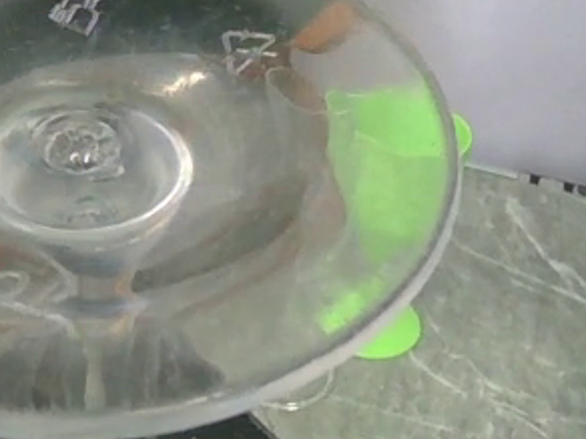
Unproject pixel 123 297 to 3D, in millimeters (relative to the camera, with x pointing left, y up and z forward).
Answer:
(17, -8, 85)

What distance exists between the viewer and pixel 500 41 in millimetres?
810

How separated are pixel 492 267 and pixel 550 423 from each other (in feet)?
0.50

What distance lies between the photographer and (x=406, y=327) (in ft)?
2.13

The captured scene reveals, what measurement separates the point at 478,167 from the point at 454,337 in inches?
8.98

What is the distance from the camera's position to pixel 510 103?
2.762 feet

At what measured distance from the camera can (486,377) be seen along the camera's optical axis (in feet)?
2.03

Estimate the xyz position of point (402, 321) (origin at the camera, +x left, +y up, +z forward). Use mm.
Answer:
(-76, -74, 654)

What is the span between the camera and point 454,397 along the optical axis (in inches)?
23.66

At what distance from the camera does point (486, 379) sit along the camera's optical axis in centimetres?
61.7

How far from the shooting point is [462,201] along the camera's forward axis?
0.78 meters

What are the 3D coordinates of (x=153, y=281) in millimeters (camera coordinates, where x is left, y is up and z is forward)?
(14, -6, 87)

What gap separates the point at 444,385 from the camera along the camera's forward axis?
608 millimetres

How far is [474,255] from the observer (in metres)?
0.72
